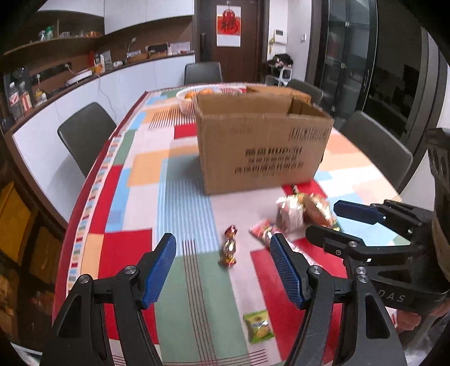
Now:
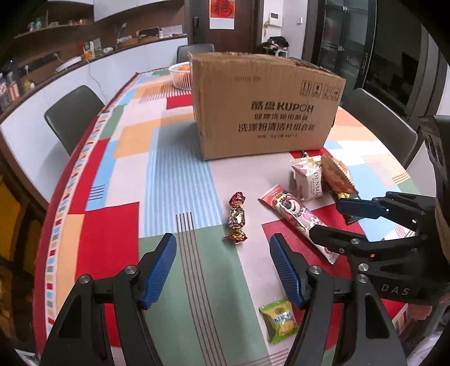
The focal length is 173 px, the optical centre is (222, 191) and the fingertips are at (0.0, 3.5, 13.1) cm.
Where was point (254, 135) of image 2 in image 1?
[248, 175]
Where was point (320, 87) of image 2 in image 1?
[308, 131]
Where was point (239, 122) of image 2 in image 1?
[235, 166]
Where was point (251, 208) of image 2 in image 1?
[241, 238]
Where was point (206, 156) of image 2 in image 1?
[208, 191]
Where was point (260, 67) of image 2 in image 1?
[252, 122]
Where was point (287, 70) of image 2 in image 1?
[276, 121]
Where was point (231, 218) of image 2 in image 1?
[225, 246]
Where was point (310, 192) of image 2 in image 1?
[291, 226]
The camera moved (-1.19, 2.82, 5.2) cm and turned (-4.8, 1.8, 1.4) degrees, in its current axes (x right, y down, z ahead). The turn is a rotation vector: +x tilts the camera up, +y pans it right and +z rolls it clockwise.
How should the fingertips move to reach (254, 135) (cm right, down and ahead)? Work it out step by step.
Same point in image 1: (248, 175)
Lens distortion: too large to triangulate
Estimated depth ≈ 23.8 cm
Right of the camera ≈ 4.5 cm
Down from the camera ≈ -8.1 cm
From the fingertips = (right, down, depth) - fingertips = (4.5, -8.1, 23.8) - (0.0, 3.5, 13.1) = (4.5, -11.6, 10.7) cm
If I closed now, would that point be between the fingertips? no
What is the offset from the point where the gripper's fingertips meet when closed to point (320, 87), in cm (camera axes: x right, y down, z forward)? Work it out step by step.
Same point in image 1: (308, 131)
Lens distortion: too large to triangulate
Estimated depth ≈ 18.5 cm
Right of the camera ≈ 13.9 cm
Down from the camera ≈ -14.8 cm
From the fingertips = (right, down, depth) - fingertips = (13.9, -14.8, 18.5) - (0.0, 3.5, 13.1) = (13.9, -18.3, 5.4) cm
If I closed now, would that point be between the fingertips? no
